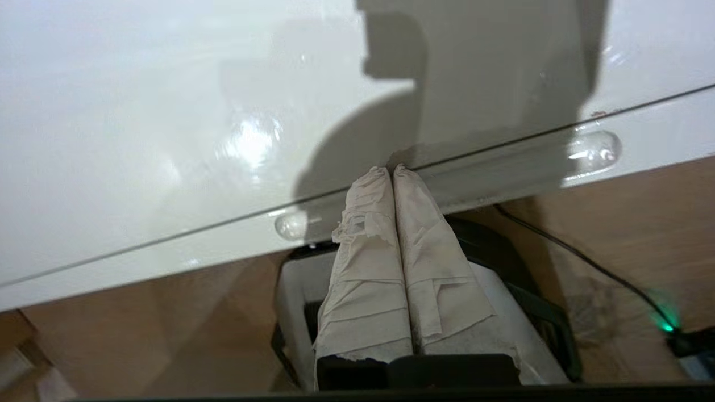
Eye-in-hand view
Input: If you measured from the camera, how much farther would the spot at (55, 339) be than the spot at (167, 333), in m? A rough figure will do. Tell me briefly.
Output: Around 0.3 m deeper.
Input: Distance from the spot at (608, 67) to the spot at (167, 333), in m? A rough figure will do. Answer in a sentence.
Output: It comes to 1.5 m.
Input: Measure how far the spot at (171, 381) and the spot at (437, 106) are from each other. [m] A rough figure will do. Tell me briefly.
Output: Straight line: 1.6 m.
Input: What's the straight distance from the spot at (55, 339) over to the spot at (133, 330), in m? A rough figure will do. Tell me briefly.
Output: approx 0.5 m
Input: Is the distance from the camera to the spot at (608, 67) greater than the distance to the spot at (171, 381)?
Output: No
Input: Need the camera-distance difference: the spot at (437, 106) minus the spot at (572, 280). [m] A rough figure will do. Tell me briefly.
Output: Approximately -0.7 m.
